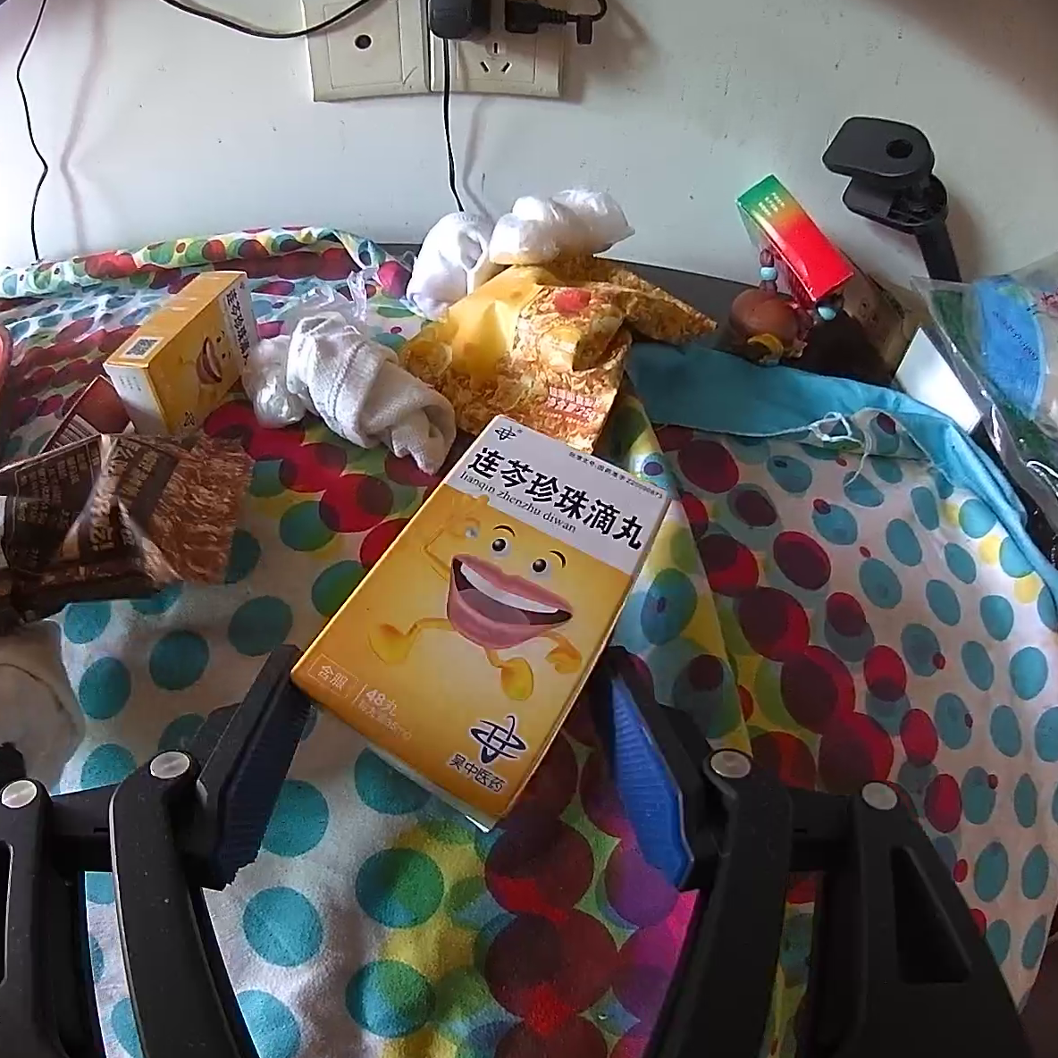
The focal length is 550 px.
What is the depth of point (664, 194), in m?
0.319
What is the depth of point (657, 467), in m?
0.191
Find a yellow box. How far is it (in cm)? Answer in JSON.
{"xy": [458, 656], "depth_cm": 10.6}
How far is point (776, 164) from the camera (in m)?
0.276
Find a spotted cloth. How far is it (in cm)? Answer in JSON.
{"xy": [389, 934], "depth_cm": 11.9}
